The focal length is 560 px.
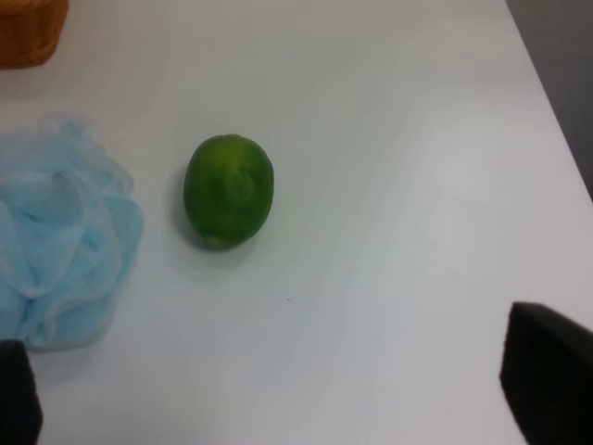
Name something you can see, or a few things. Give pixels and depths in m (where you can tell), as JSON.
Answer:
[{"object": "green fruit", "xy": [229, 190], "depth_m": 0.280}, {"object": "puff", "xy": [56, 233]}, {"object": "basket", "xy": [28, 28]}]

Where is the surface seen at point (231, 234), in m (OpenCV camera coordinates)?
(-0.036, 0.004, 0.287)

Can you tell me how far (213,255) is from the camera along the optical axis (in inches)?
11.82

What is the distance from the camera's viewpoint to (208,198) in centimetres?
28.2

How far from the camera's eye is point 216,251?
0.990 feet

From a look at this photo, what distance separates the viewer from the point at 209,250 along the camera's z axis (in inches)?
11.85

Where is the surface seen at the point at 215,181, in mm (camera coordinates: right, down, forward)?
(-43, -22, 281)

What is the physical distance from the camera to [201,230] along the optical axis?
28.9cm

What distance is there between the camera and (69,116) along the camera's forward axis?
32.6 centimetres

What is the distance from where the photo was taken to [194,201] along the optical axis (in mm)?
287

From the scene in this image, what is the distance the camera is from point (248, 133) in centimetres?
36.0
